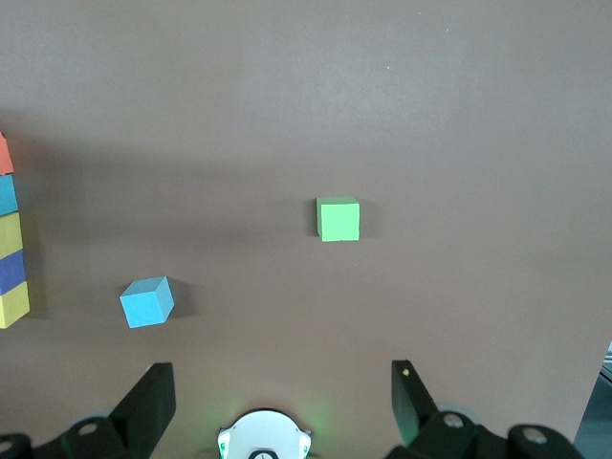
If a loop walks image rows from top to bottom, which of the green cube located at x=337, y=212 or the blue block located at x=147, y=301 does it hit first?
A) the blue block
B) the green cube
B

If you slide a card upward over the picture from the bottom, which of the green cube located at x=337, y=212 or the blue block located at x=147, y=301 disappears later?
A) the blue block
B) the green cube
B

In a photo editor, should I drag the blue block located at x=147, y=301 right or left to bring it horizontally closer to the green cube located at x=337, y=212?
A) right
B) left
A

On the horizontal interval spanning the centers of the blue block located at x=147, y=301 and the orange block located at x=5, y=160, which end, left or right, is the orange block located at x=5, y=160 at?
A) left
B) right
A

